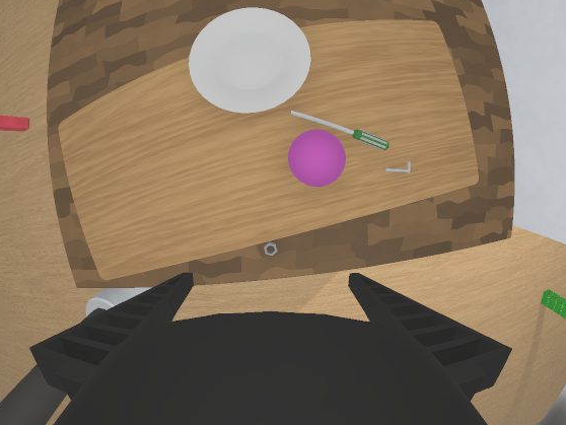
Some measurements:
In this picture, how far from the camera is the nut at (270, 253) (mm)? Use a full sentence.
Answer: In this image, the depth of the nut at (270, 253) is roughly 342 millimeters.
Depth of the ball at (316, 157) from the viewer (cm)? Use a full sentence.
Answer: The ball at (316, 157) appears at a camera distance of 26 centimeters.
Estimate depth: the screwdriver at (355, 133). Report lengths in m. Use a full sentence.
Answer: The screwdriver at (355, 133) appears at a camera distance of 0.31 meters.
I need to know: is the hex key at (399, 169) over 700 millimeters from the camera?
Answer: No
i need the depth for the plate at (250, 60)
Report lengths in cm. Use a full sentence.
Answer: The distance from the camera to the plate at (250, 60) is 30 centimeters.
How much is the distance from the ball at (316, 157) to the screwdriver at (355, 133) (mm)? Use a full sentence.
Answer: The actual distance between the ball at (316, 157) and the screwdriver at (355, 133) is close to 87 millimeters.
